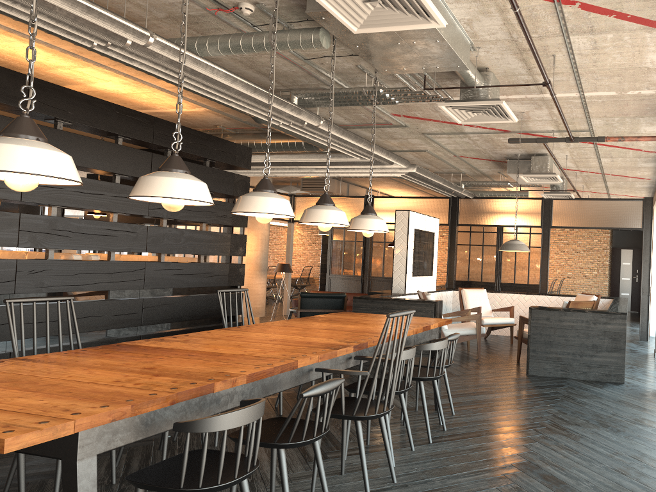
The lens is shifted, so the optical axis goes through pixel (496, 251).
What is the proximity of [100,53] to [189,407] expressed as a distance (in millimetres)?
3379

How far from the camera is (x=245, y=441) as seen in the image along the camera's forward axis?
7.99 feet

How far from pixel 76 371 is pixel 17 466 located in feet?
2.31

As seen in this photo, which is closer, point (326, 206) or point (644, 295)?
point (326, 206)

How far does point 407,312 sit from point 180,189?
4.26 ft

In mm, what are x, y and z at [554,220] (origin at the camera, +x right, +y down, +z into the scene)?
(1152, -617, 10710)

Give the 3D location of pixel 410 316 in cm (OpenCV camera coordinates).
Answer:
(-51, 38, 316)

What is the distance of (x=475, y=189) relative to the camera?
41.6 feet

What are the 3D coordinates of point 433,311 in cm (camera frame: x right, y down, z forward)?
(-81, 76, 681)

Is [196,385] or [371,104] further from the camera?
[371,104]

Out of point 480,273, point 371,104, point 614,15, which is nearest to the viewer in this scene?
point 614,15

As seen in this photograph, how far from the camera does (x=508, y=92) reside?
5494 mm

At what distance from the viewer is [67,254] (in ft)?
17.1

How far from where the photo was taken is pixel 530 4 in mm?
3639

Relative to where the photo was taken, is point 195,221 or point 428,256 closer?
point 195,221

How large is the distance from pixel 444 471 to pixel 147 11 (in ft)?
12.0

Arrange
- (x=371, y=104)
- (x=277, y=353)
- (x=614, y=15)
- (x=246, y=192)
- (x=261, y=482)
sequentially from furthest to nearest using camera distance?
(x=246, y=192) → (x=371, y=104) → (x=614, y=15) → (x=261, y=482) → (x=277, y=353)

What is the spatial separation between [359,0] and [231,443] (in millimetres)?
3018

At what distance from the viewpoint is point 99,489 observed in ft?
9.53

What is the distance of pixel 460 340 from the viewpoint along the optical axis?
741 cm

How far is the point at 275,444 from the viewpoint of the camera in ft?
7.87

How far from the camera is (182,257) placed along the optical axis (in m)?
6.76

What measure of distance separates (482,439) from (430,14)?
9.67ft
